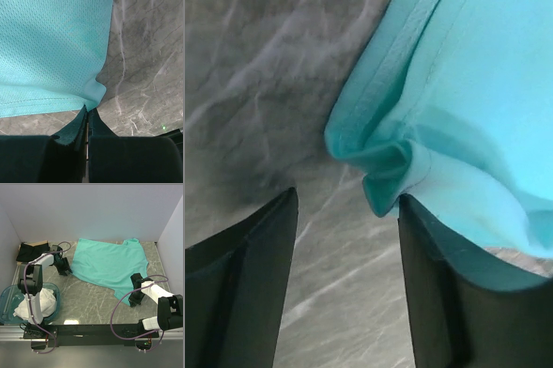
**Question:** How far ahead of your fingertips is the mint-teal t-shirt near x=513, y=97, counting only the way the gripper faces?
**Answer:** 5.2 centimetres.

**Question:** Which way is the mint-teal t-shirt near x=513, y=97 from the fingertips, left or right, and how far?
**Answer:** 7.8 centimetres right.

